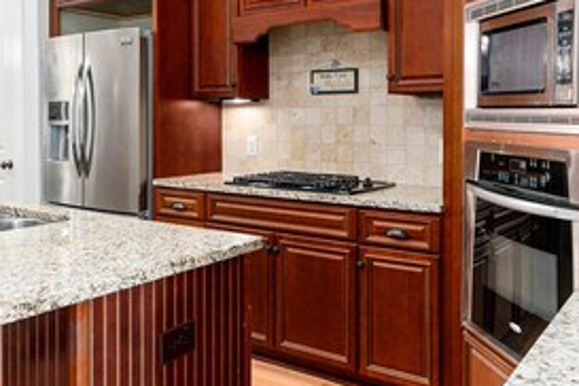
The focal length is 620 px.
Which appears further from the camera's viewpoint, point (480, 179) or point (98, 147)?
point (98, 147)

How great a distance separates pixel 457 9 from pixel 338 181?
3.43 ft

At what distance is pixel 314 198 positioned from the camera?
283 centimetres

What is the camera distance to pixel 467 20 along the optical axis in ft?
7.83

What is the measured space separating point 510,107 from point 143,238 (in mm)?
1300

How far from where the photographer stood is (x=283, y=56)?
3.60m

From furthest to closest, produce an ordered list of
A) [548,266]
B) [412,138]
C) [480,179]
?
[412,138]
[480,179]
[548,266]

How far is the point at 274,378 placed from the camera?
3.02 m

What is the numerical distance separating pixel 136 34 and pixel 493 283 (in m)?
2.25

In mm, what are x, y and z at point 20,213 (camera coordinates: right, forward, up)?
(-1014, 2294, -69)

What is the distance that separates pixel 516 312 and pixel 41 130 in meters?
3.02

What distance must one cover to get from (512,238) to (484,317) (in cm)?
36

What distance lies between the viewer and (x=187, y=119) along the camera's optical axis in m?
3.66

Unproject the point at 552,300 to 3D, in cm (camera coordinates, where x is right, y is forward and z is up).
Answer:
(79, 197, -31)

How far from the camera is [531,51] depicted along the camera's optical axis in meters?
2.02

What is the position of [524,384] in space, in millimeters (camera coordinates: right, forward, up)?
(310, 878, -250)

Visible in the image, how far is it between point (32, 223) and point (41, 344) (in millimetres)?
934

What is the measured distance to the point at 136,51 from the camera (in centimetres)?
337

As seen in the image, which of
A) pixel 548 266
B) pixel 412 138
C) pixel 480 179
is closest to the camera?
pixel 548 266

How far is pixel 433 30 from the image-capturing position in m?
2.75

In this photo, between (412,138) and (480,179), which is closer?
(480,179)

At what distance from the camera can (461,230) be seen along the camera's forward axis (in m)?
2.51

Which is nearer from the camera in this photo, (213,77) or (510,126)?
(510,126)
